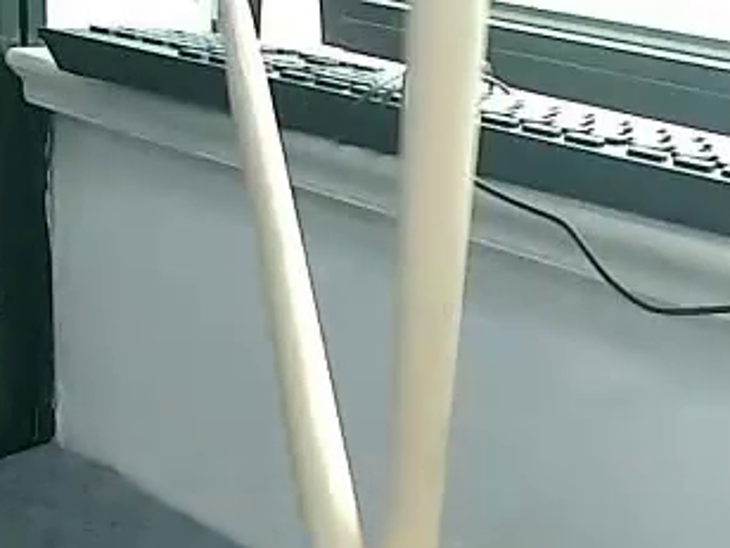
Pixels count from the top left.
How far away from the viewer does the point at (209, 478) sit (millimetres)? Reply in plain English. The point at (209, 478) appears at a camera distance of 658mm.
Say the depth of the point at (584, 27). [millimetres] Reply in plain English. The point at (584, 27) is at a depth of 732mm.
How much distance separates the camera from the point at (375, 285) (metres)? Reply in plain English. The estimated depth of the point at (375, 285) from the camera is 0.543m.
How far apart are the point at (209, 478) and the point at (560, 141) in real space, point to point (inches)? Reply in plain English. The real-world distance between the point at (209, 478) and the point at (560, 141) is approximately 13.1in.
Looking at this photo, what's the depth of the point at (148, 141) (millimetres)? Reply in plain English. In this image, the depth of the point at (148, 141) is roughly 605mm.
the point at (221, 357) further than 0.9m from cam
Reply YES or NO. NO
